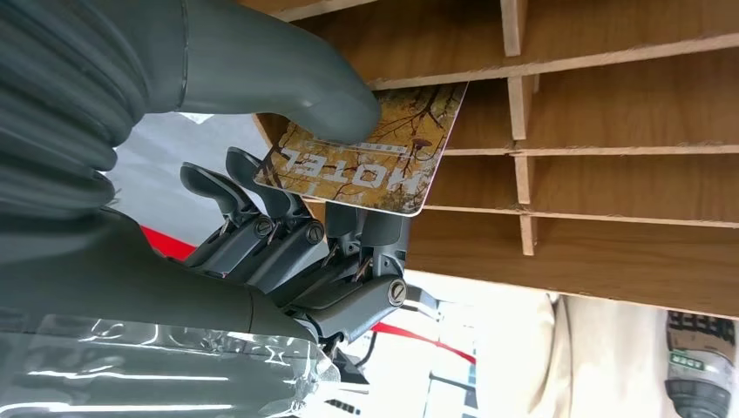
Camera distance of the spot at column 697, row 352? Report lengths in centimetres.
52.5 centimetres

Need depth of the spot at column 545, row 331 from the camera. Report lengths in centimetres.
52.8 centimetres

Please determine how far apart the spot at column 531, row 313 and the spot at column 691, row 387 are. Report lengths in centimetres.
23.2 centimetres

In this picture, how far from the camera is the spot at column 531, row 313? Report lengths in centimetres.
53.6 centimetres

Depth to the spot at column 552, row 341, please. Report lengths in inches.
20.7 inches

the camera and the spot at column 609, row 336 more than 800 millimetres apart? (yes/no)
no

